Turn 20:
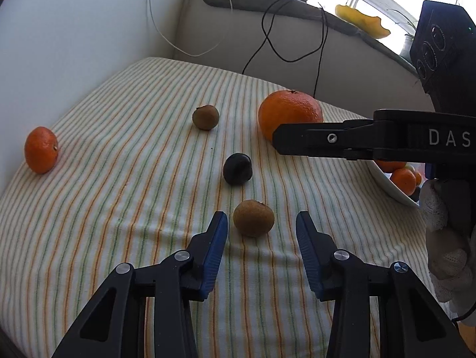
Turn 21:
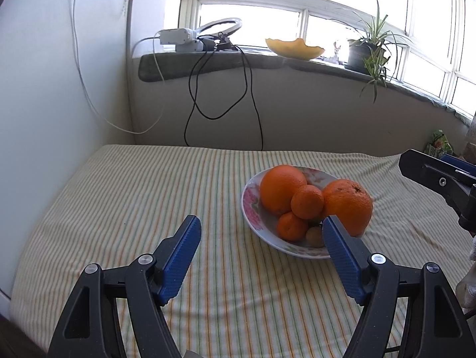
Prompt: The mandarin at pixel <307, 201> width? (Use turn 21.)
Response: To grasp the mandarin at pixel <307, 201>, the gripper must open about 0.036 m.

